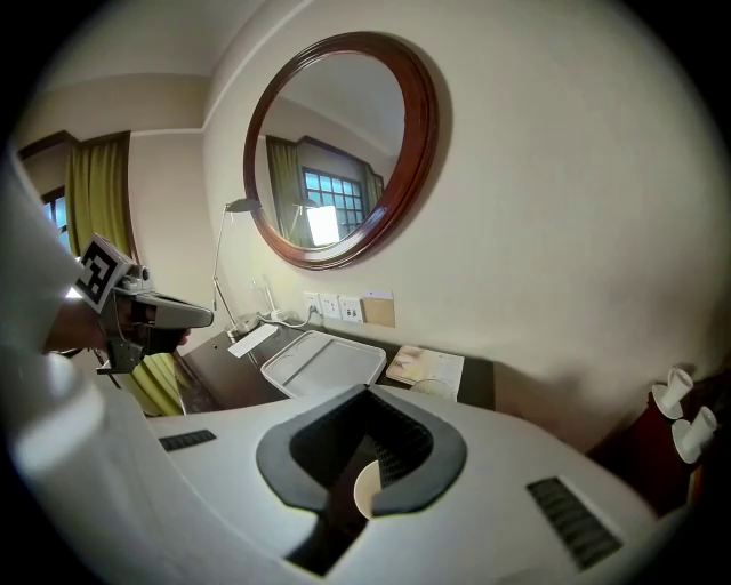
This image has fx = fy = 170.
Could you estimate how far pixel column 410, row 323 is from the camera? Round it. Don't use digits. Forty-eight centimetres
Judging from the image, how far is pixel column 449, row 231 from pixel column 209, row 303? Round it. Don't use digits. One hundred fifty-six centimetres
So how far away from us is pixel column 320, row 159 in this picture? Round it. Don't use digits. Forty-one centimetres
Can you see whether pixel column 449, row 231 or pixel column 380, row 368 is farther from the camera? Pixel column 380, row 368
